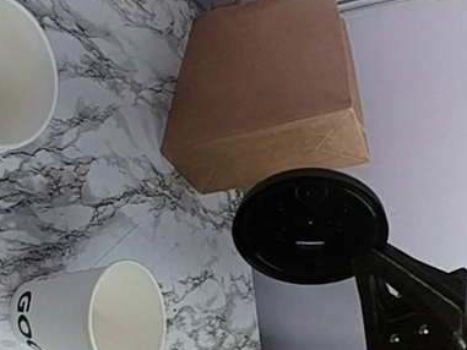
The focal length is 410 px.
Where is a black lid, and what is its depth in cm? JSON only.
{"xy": [308, 219], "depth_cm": 23.8}
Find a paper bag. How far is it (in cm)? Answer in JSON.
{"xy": [267, 103], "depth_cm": 51.7}
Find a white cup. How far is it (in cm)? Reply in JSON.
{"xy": [82, 334], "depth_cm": 23.7}
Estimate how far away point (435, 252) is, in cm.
70.7
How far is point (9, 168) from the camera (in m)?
0.319
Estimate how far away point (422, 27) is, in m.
0.775
